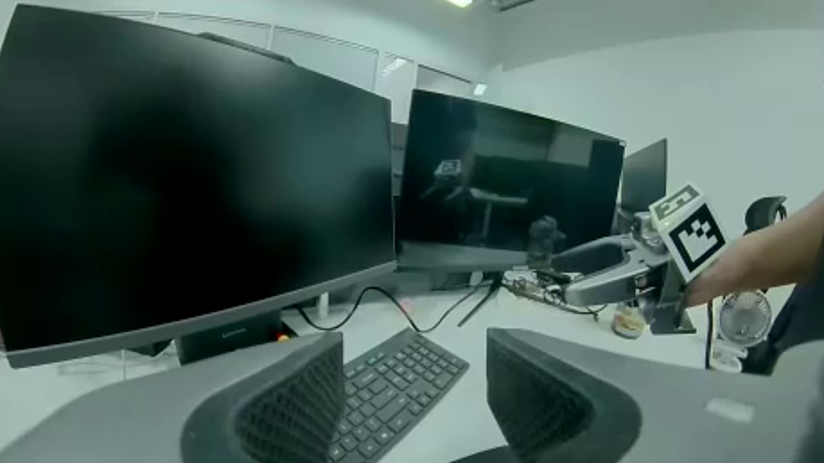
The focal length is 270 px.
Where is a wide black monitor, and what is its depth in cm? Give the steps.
Location: (498, 187)
Edges: (499, 269), (519, 112)
Apparent size = √((519 − 499)² + (269 − 112)²) = 158 px
Actual size ≈ 35.8 cm
Distance = focal length × actual size ÷ apparent size = 270 × 35.8 ÷ 158 = 61.2 cm
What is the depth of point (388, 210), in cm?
49.2
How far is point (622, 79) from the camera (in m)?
2.284
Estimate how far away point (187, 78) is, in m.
0.219
